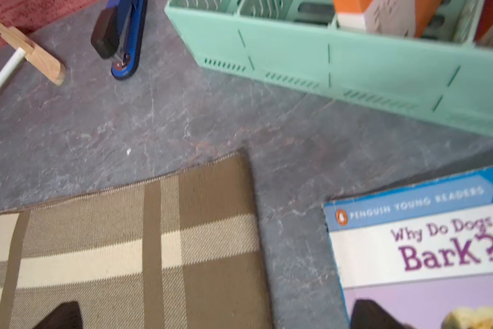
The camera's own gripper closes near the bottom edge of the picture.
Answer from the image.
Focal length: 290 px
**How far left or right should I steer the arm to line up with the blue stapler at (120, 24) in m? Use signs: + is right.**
-0.126

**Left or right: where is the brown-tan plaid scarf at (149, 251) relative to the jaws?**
left

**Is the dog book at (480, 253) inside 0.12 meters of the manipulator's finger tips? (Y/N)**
N

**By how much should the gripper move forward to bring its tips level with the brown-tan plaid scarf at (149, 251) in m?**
0.163

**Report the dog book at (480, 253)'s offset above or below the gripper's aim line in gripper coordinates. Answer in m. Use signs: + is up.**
-0.055

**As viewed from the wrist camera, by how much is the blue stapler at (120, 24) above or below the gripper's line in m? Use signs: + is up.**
0.060

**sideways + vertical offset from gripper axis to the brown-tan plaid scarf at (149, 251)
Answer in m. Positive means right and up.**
-0.066, -0.128

